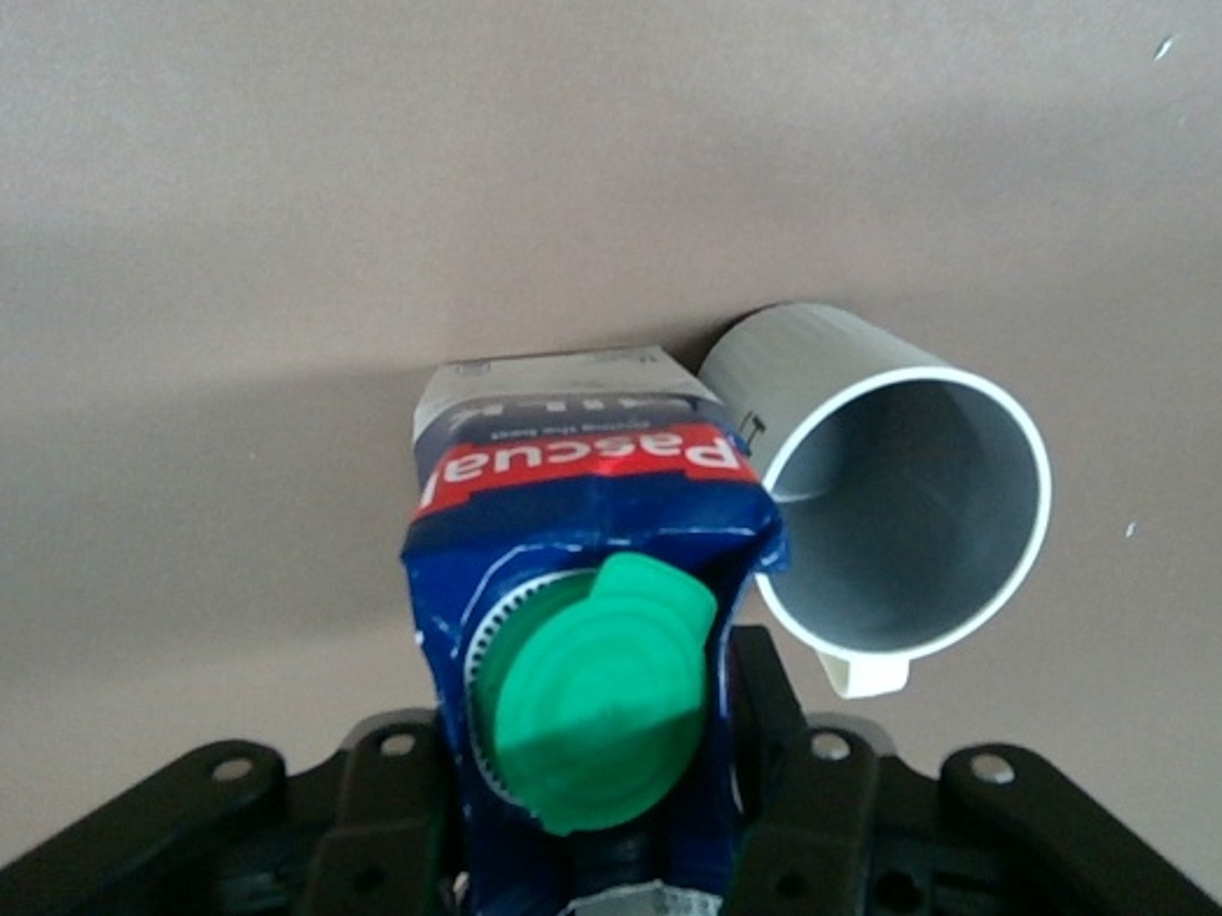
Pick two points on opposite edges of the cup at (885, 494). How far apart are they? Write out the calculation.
True size: about 11.7 cm
Edges: (749, 319), (985, 623)
Size in pixels = sqrt((985 - 749)^2 + (623 - 319)^2) = 385 px
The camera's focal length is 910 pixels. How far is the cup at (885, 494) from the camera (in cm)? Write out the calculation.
Depth = focal length * true size / size in pixels = 910 * 11.7 / 385 = 27.7 cm
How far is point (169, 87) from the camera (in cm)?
25.7
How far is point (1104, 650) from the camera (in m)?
0.38
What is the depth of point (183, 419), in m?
0.28
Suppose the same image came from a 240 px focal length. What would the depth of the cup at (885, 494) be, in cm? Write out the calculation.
Depth = focal length * true size / size in pixels = 240 * 11.7 / 385 = 7.3 cm
